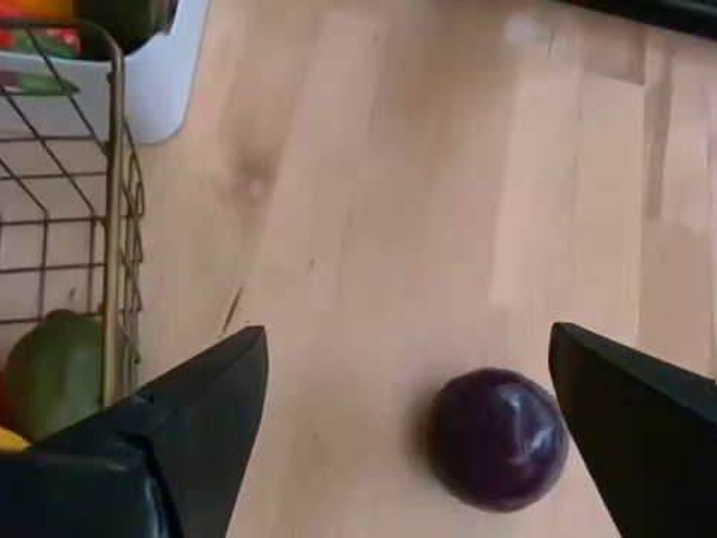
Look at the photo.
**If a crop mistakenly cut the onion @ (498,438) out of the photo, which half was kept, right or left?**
left

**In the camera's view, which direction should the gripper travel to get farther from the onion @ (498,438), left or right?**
left

